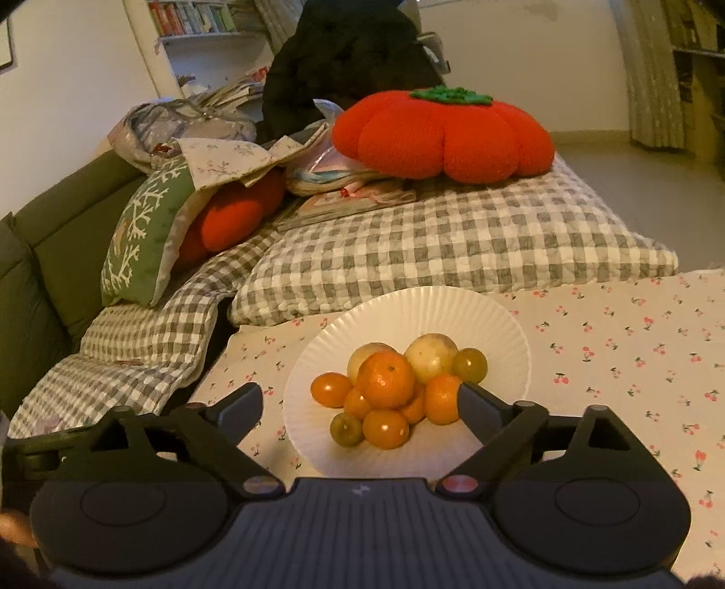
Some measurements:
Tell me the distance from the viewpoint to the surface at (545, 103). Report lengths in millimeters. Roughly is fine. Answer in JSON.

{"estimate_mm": 1573}

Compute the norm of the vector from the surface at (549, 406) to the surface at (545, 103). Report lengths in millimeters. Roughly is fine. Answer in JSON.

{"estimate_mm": 2141}

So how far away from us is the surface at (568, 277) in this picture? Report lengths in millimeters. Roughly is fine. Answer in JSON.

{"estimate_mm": 326}

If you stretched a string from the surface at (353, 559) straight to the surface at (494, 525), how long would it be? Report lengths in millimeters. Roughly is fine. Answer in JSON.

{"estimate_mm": 24}

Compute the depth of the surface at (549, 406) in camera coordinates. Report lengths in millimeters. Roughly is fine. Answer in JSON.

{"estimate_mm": 238}

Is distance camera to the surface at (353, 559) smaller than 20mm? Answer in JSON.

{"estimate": false}

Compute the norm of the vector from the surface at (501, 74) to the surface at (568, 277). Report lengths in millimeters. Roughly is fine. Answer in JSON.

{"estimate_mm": 1966}

